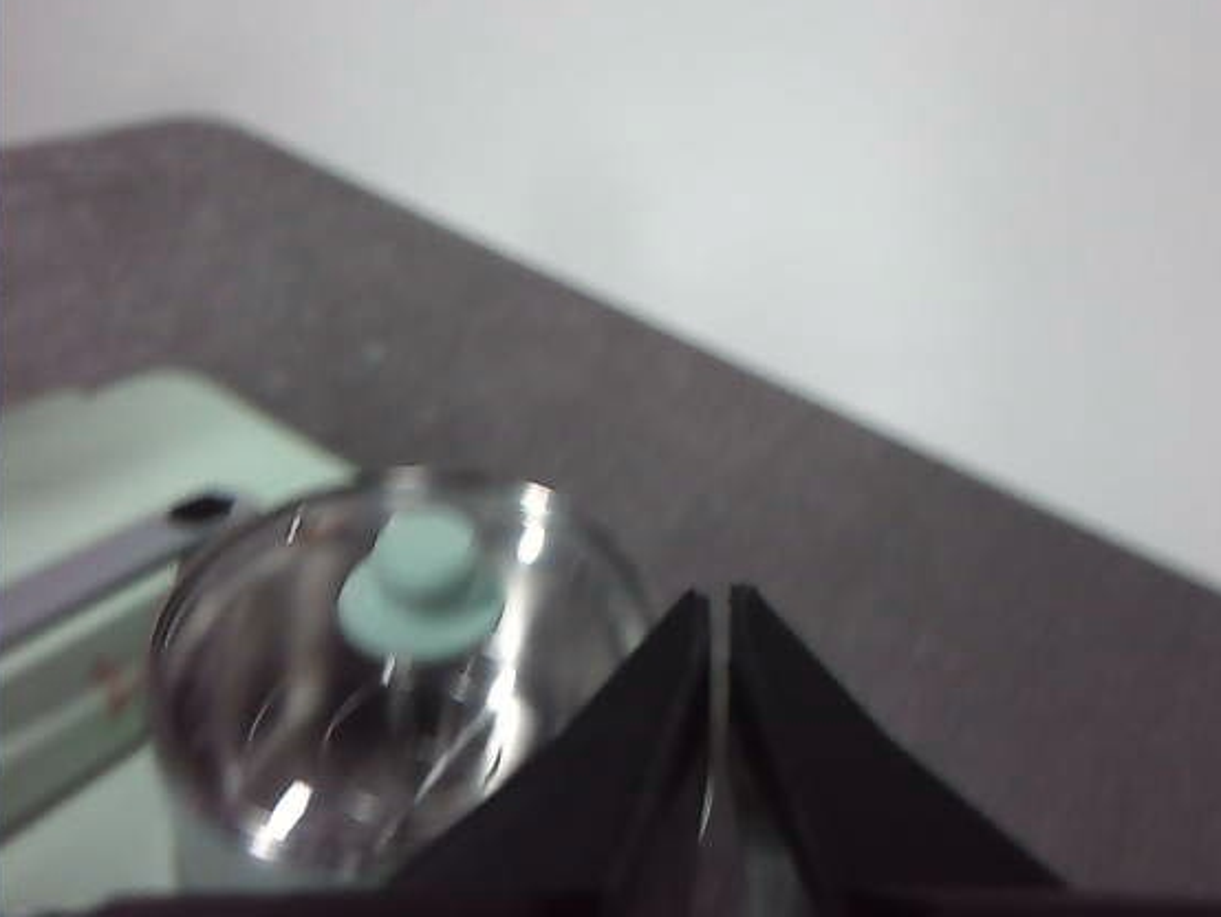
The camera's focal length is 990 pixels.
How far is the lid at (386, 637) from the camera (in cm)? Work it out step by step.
Actual span ≈ 15.4 cm
Endpoints: (187, 803), (557, 496)
Apparent span = √((557 - 187)² + (803 - 496)²) = 481 px
Depth = focal length · actual span / apparent span = 990 · 15.4 / 481 = 31.7 cm
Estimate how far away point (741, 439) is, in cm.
70.5
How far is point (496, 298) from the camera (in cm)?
80.4
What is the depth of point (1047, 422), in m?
0.690
